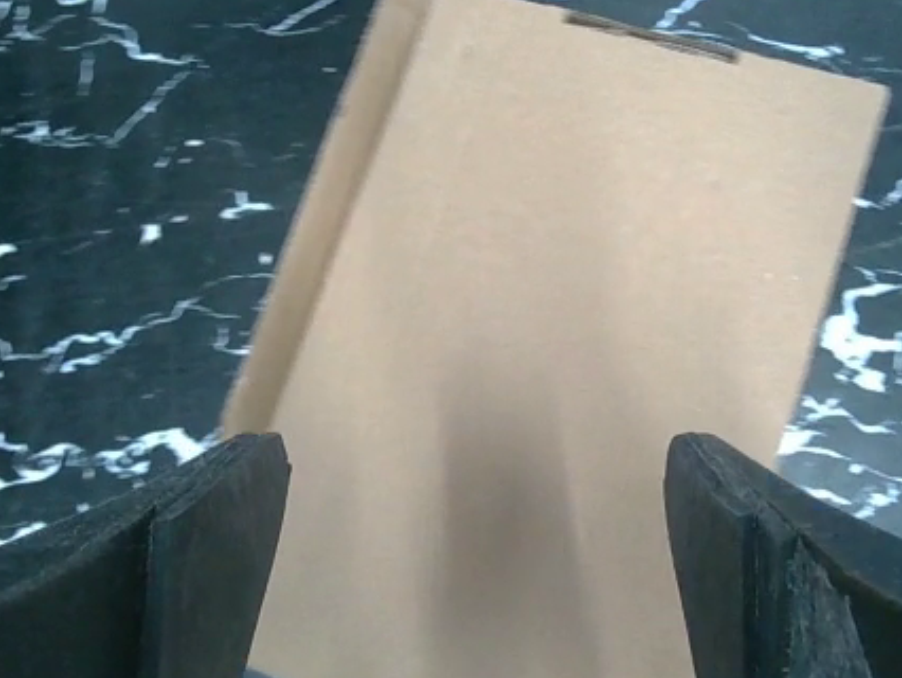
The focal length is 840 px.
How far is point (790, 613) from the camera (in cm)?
8.8
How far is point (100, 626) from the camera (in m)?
0.083
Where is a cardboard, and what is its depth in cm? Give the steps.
Pixel: (562, 255)
Opposite edges: (268, 305), (769, 462)
Span in the image = √((769 - 268)² + (462 - 305)²) = 525 px
Real span ≈ 14.8 cm
Depth = focal length · real span / span in the image = 840 · 14.8 / 525 = 23.7 cm
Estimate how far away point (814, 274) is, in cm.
21.5
